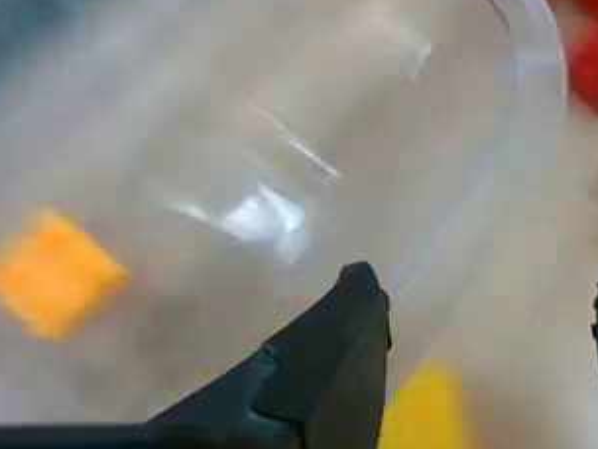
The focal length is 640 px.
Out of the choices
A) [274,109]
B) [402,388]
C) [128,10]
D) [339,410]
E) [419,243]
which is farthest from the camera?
[128,10]

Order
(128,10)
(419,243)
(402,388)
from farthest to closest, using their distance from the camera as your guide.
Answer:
(128,10) → (419,243) → (402,388)

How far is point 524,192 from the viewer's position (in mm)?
250

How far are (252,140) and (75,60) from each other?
0.09 m

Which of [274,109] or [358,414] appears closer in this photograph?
[358,414]

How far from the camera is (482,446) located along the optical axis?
229mm

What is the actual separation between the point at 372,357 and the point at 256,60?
0.724 feet

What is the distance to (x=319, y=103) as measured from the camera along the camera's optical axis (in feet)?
0.91

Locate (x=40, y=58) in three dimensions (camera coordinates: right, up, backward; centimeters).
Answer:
(-11.1, 7.4, -30.5)

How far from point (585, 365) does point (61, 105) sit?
0.24 meters

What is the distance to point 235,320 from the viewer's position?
0.26m

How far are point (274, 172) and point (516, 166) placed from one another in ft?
0.33

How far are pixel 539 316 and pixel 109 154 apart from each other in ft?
0.62

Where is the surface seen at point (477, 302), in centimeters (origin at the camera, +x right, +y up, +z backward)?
(6.9, -3.1, -24.3)

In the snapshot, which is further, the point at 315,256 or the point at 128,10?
the point at 128,10

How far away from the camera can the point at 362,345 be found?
0.266ft

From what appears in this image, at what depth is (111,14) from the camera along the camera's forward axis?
30.7cm

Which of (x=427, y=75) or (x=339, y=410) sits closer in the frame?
(x=339, y=410)

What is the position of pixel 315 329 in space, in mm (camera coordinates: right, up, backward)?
(2, -13, -83)

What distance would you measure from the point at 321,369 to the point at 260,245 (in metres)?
0.19

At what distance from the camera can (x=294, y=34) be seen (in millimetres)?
288

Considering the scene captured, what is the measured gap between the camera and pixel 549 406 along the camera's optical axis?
0.23 meters

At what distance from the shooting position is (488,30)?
272 mm
